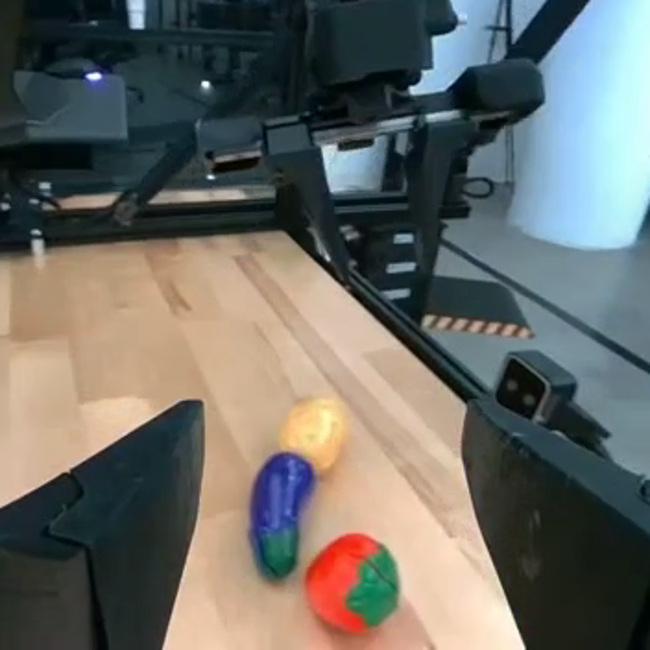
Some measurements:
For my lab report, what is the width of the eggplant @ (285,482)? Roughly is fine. 3 centimetres.
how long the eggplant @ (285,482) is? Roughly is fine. 7 centimetres.
